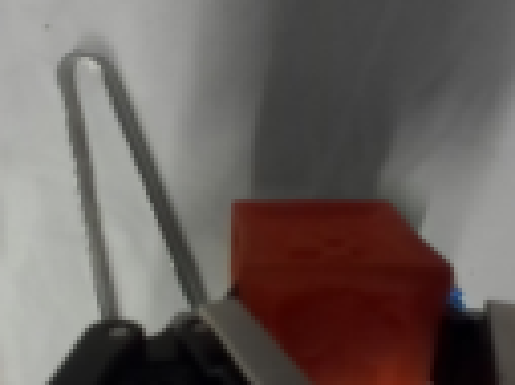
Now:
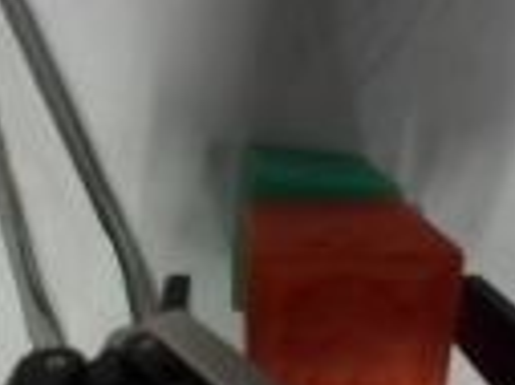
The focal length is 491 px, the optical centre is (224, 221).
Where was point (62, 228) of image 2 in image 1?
[143, 282]
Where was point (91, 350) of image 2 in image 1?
out of view
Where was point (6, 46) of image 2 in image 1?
[107, 132]
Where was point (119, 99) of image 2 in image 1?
[200, 177]
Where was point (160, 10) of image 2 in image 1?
[240, 106]
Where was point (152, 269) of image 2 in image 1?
hidden
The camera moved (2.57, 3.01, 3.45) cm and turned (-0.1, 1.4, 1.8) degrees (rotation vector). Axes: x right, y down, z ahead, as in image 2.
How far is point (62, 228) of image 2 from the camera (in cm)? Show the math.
In image 1: (143, 282)
Lens distortion: small
With the camera's turn undone = (143, 282) rotated by (0.1, -1.4, -1.8) degrees = (133, 284)
Shift in x = 133 - 62 = 71 px
Pixels from centre = 133 - 224 = -91 px
Depth = (focal length × move right - pixels from centre × move ahead) / shift = (491 × 2.57 - (-91) × 3.45) / 71 = (1261.87 - (-313.95)) / 71 = 1575.82 / 71 = 22.2 cm
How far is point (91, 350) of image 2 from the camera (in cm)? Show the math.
In image 1: out of view, so can't triangulate
Depth by eye ≈ 24.5 cm
